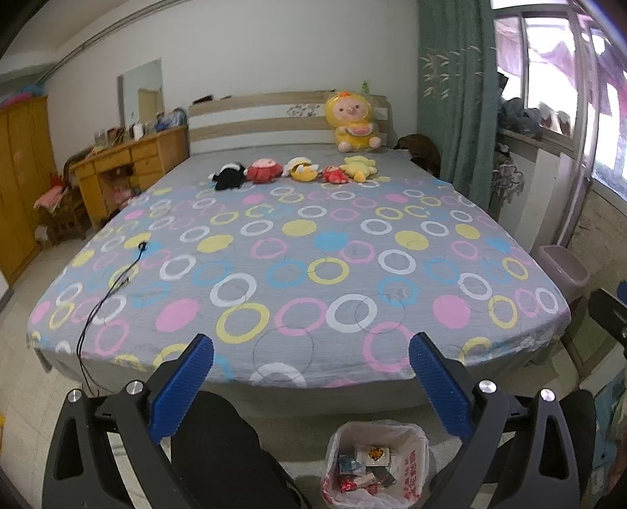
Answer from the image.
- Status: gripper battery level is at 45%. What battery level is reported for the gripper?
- 45%
- What's the camera's distance to the bed at [305, 253]? Reply in plain English.
- It's about 26.2 in away.
- Is point [213, 189] nearer than 21 in to the camera or not? True or false?
- false
- Tell me which of the white plastic trash bag at [410, 462] and the wooden desk at [122, 160] is more distant from the lens. Reply in plain English.
- The wooden desk is further.
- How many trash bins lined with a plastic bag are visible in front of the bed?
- One
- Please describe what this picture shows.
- The picture shows a bedroom with a large bed covered in a circle-patterned sheet, several plush toys near the headboard, a wooden desk, a green curtain beside a window, and a lined trash bin in the foreground between parts of a gripper device.
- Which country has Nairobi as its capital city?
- Kenya
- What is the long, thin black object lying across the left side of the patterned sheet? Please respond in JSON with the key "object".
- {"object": "cable"}
- Give the depth of point [292, 317] relative to the camera. Reply in plain English.
- 18.7 in, roughly.
